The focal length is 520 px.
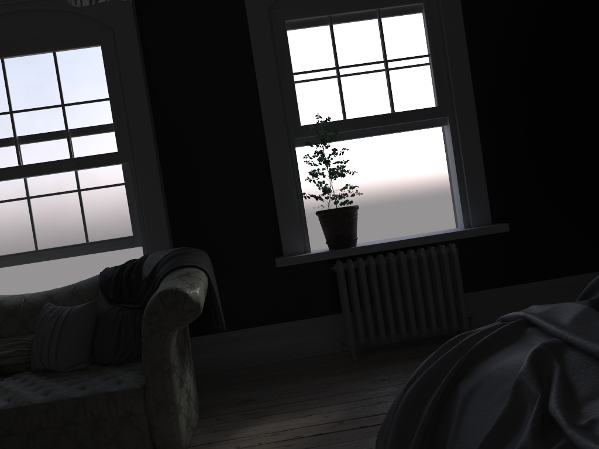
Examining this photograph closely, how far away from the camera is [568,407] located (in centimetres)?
133

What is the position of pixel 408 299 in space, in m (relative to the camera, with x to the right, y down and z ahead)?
(0.90, 0.53, 4.26)

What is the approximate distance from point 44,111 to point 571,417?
4.41 metres

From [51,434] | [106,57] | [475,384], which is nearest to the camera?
[475,384]

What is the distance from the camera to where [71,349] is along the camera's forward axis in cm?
339

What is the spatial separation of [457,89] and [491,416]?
3.50 m

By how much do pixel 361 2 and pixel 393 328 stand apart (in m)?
2.79

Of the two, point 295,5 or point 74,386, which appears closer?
point 74,386

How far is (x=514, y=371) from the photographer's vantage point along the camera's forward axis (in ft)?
5.50

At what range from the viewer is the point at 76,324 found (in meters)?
3.43

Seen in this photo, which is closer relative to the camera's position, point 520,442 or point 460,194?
point 520,442

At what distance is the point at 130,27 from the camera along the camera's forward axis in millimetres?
4321

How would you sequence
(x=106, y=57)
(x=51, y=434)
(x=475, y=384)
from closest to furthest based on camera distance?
(x=475, y=384), (x=51, y=434), (x=106, y=57)

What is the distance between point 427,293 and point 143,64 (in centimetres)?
307

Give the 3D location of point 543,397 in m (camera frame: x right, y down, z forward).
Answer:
(0.68, 0.46, 1.45)

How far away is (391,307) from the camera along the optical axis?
425cm

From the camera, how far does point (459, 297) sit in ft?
14.1

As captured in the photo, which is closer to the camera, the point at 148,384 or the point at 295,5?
the point at 148,384

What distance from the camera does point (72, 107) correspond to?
4.36m

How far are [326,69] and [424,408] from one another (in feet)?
10.7

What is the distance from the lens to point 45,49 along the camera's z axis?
4.31 m

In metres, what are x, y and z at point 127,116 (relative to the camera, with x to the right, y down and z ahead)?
(-1.46, -1.00, 4.38)

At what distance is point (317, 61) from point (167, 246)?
204 centimetres
